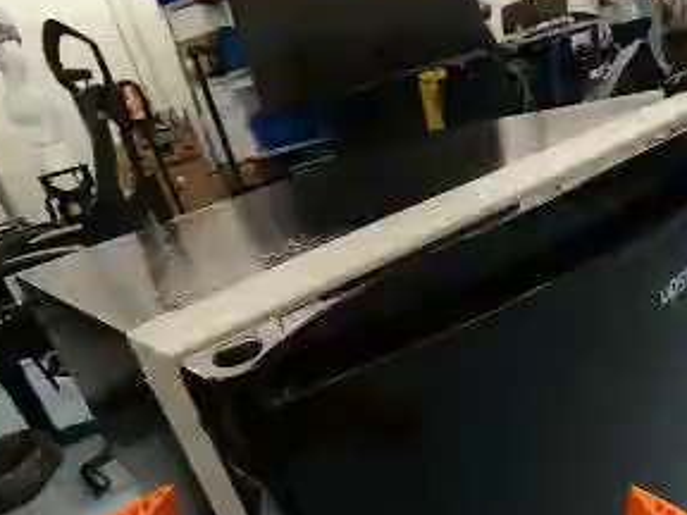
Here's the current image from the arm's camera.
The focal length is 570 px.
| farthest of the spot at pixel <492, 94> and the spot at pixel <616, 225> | spot at pixel <492, 94> |
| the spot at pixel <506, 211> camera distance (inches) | 8.7 |
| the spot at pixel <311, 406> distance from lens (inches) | 6.1 |
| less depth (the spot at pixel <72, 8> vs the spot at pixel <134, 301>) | spot at pixel <134, 301> |
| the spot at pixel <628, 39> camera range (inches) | 205.2 |
